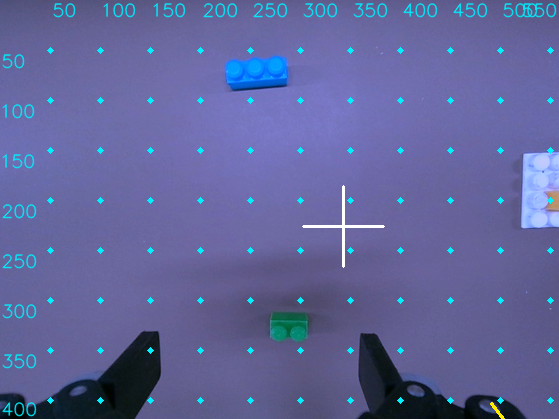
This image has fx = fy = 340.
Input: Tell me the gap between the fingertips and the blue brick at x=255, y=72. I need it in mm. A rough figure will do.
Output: 441 millimeters
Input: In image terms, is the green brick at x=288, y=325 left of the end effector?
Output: no
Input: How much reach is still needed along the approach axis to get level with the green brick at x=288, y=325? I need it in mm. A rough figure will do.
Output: 380 millimeters
